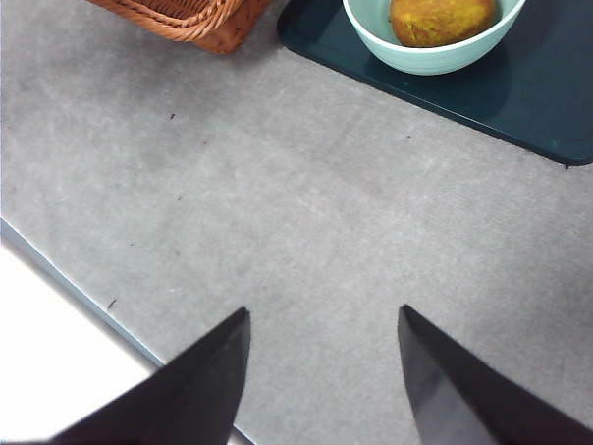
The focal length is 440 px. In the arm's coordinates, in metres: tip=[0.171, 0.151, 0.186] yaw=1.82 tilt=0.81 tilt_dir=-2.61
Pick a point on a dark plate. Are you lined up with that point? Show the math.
Dark plate: pixel (550, 89)
Where the gripper would land, going straight down: (398, 365)
Offset right in the picture ~ 0.113 m
Offset up in the picture ~ 0.176 m
Picture right, in the arm's axes = (cos(yaw), sin(yaw)) = (cos(1.82), sin(1.82)) = (-0.247, 0.969)
Picture up, in the arm's axes = (-sin(yaw), cos(yaw)) = (-0.969, -0.247)
Move = offset right * picture right + offset up * picture up = 0.113 * (-0.247, 0.969) + 0.176 * (-0.969, -0.247) = (-0.198, 0.066) m
Goal = tip + move = (0.171, 0.151) + (-0.198, 0.066) = (-0.027, 0.217) m
Length of the move = sqrt((-0.198)**2 + 0.066**2) = 0.209 m
Lined up (within 0.02 m)? 0.209 >= 0.02, so no
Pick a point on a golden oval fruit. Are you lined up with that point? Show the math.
Golden oval fruit: pixel (442, 10)
Where the gripper would land, going straight down: (398, 365)
Offset right in the picture ~ 0.047 m
Offset up in the picture ~ 0.214 m
Picture right, in the arm's axes = (cos(yaw), sin(yaw)) = (cos(1.82), sin(1.82)) = (-0.247, 0.969)
Picture up, in the arm's axes = (-sin(yaw), cos(yaw)) = (-0.969, -0.247)
Move = offset right * picture right + offset up * picture up = 0.047 * (-0.247, 0.969) + 0.214 * (-0.969, -0.247) = (-0.219, -0.007) m
Goal = tip + move = (0.171, 0.151) + (-0.219, -0.007) = (-0.048, 0.144) m
Length of the move = sqrt((-0.219)**2 + (-0.007)**2) = 0.219 m
Lined up (within 0.02 m)? 0.219 >= 0.02, so no
